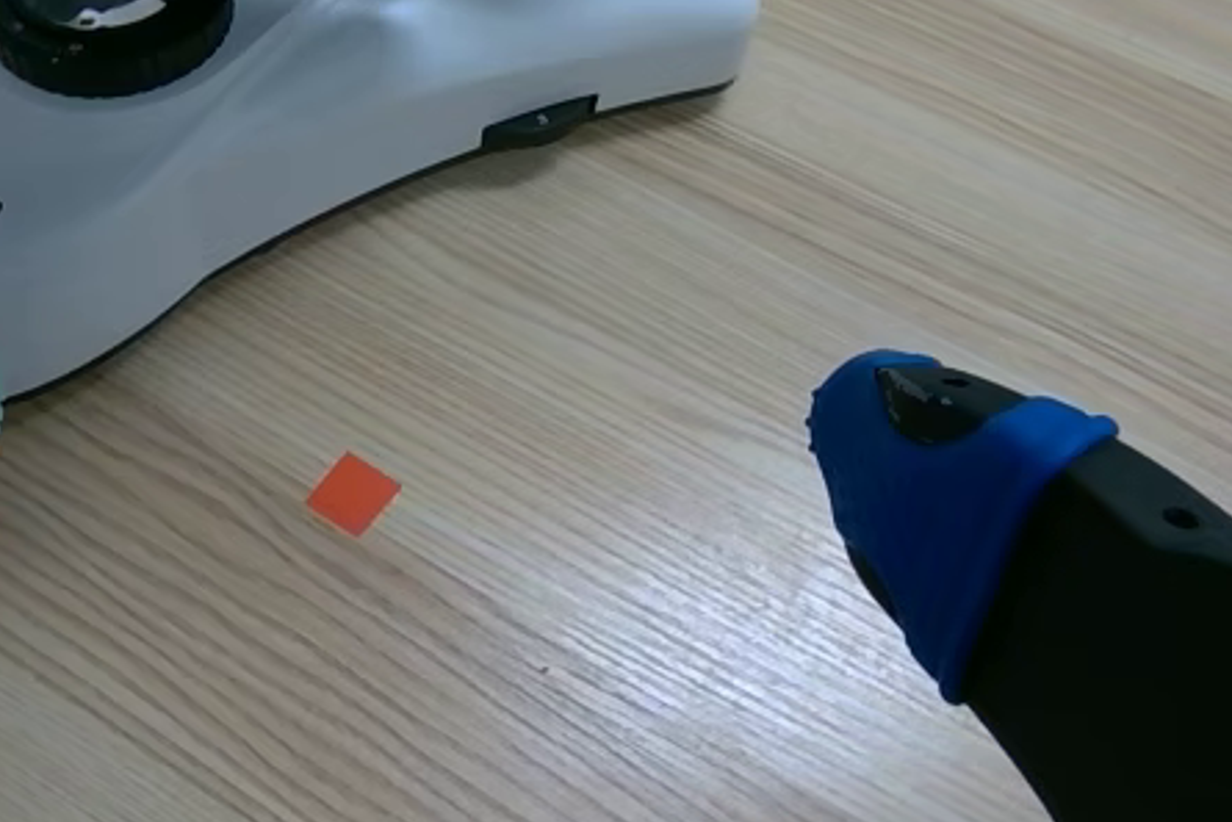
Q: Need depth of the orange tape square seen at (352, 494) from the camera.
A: Roughly 0.303 metres from the viewpoint.
